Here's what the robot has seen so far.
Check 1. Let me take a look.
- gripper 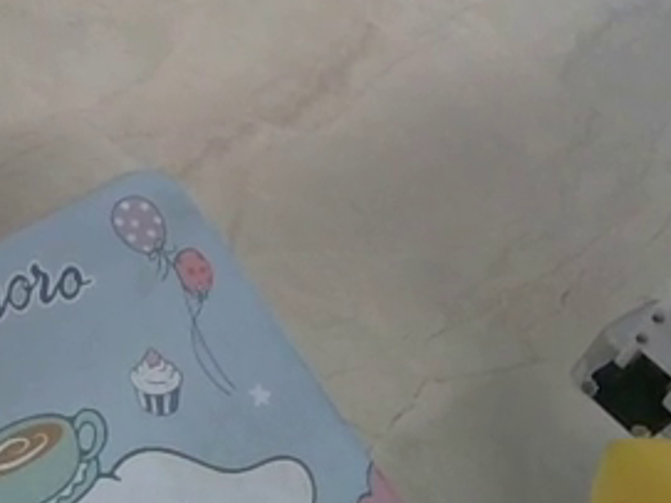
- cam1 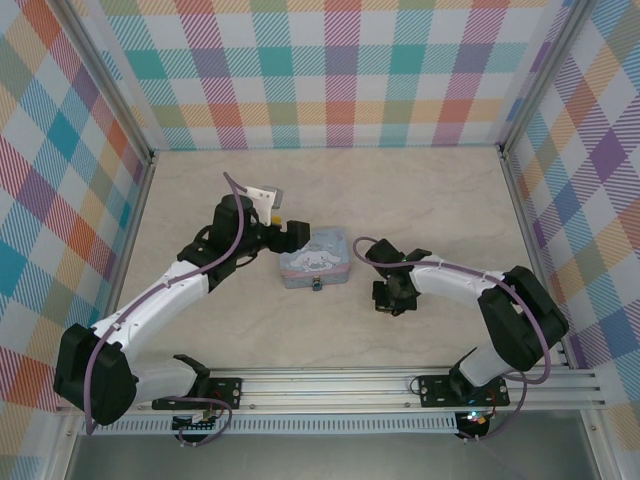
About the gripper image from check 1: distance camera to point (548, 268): 46 centimetres.
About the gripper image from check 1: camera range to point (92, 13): 38 centimetres.
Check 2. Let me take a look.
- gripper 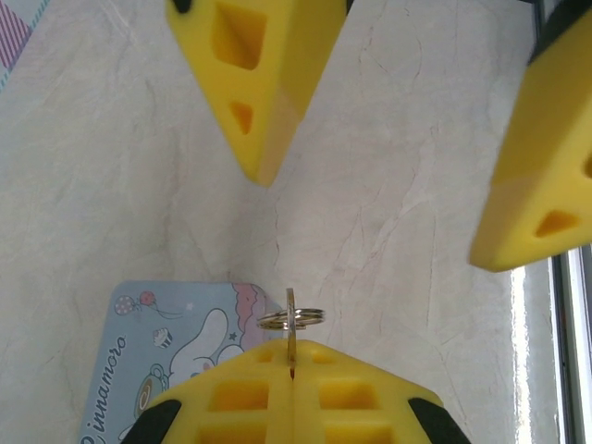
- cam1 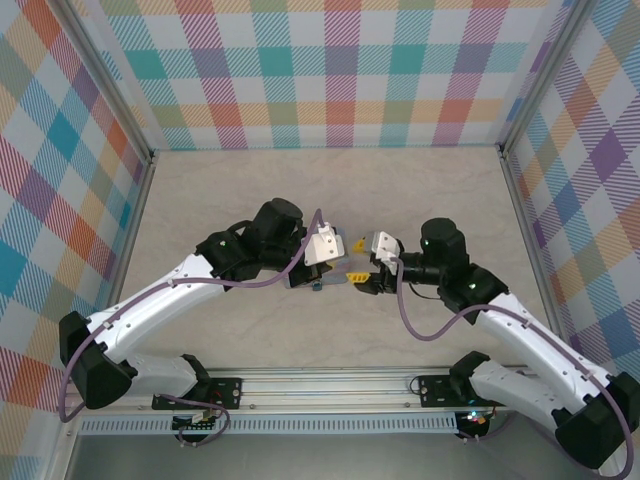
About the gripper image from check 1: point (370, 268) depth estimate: 41 centimetres.
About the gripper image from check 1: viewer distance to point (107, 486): 23 centimetres.
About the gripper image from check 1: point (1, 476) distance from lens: 22 centimetres.
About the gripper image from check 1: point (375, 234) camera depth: 42 centimetres.
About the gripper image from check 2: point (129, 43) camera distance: 52 centimetres.
